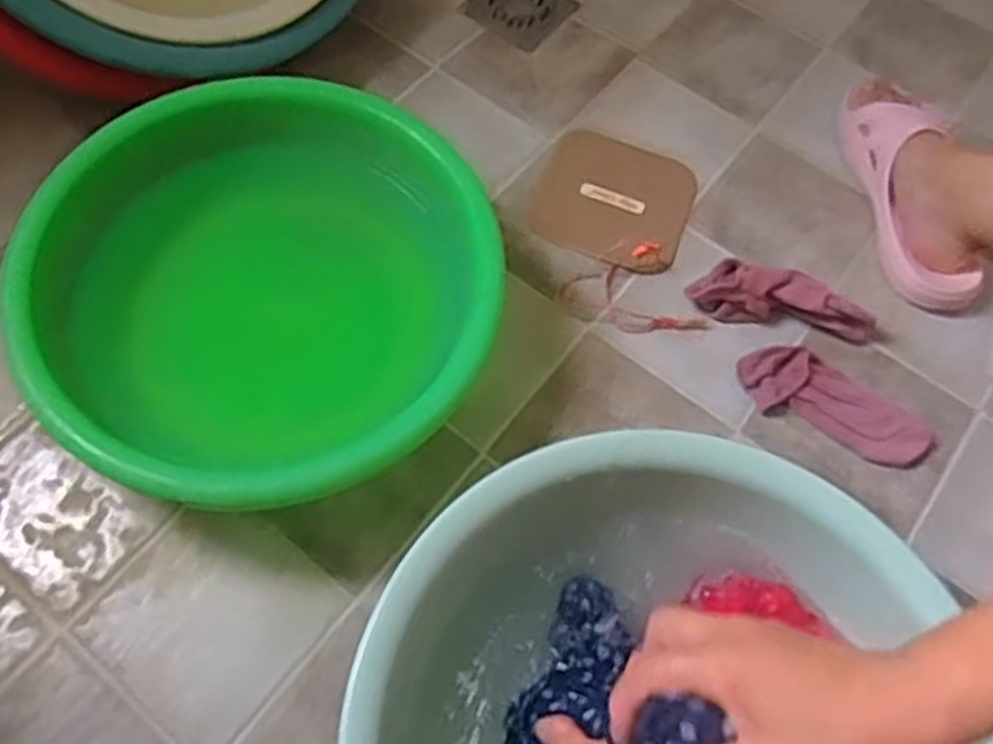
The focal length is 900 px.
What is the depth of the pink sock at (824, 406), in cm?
74.9
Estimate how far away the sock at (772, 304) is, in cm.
79.2
